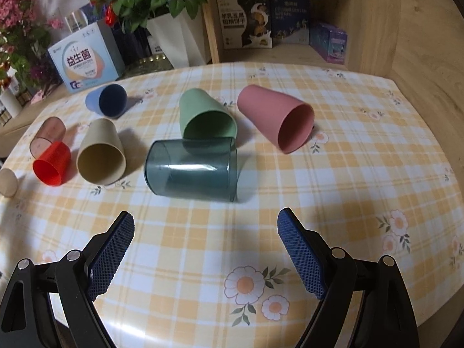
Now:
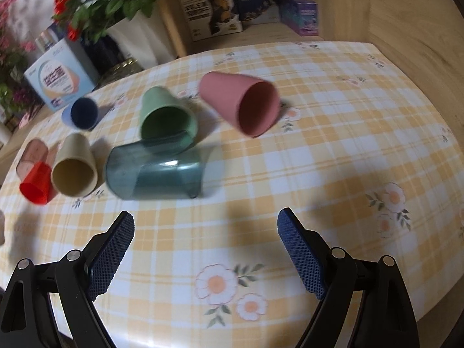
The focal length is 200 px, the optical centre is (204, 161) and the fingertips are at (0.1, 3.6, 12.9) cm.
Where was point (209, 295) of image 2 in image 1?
[237, 295]
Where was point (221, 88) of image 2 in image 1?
[263, 102]
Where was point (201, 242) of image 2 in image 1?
[233, 244]
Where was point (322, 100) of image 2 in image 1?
[345, 128]
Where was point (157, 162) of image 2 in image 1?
[196, 162]
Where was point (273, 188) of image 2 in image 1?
[301, 202]
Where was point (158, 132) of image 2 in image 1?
[196, 134]
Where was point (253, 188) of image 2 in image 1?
[283, 199]
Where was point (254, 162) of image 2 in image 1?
[285, 175]
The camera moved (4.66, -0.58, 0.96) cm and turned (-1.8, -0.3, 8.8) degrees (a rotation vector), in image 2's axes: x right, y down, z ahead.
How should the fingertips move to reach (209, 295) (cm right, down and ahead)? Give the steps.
In image 1: (237, 295)
Lens distortion: too large to triangulate
Depth by eye ~ 15.2 cm
Right of the camera ~ 0.5 cm
Down from the camera ~ 12.2 cm
From the fingertips = (right, down, depth) - fingertips = (0.5, 12.2, 15.2) - (0.1, 3.6, 12.9) = (0.4, 8.6, 2.3) cm
Between the fingers? no
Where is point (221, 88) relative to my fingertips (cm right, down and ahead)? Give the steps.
In image 1: (263, 102)
Lens distortion: too large to triangulate
Depth by eye ~ 23.1 cm
Right of the camera ~ 2.1 cm
Down from the camera ~ -8.9 cm
From the fingertips = (right, down, depth) - fingertips = (2.1, -8.9, 23.1) - (0.1, 3.6, 12.9) = (2.0, -12.5, 10.2) cm
Between the fingers? no
